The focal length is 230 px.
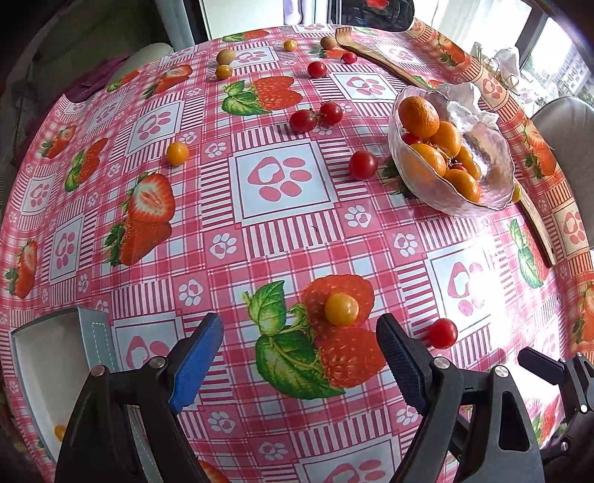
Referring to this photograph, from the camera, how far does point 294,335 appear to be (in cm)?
13.8

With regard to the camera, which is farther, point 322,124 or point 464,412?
point 322,124

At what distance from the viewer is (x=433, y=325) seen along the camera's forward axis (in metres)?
0.132

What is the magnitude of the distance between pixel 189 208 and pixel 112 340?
5.09 inches

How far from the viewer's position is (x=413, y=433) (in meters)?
0.114

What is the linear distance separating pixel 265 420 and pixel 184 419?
6.2 centimetres

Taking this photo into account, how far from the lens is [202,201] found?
0.165 m

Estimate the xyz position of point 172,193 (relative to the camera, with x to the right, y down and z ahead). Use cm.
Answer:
(-10.7, -5.1, 16.8)

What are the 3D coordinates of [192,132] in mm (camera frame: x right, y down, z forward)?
(-107, -122, 189)

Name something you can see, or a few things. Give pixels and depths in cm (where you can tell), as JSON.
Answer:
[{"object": "yellow tomato", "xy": [342, 309], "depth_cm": 12.7}, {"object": "tablecloth", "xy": [281, 237], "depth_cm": 15.7}, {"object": "pale chair", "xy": [568, 134]}]

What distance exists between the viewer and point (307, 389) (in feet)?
0.419

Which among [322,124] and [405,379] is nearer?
[405,379]

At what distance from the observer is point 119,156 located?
18.5cm

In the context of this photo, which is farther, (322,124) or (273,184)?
(322,124)

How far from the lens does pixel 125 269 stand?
14.8 cm

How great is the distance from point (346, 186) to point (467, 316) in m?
0.142

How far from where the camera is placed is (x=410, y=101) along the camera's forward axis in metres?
0.134

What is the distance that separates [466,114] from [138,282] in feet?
1.092
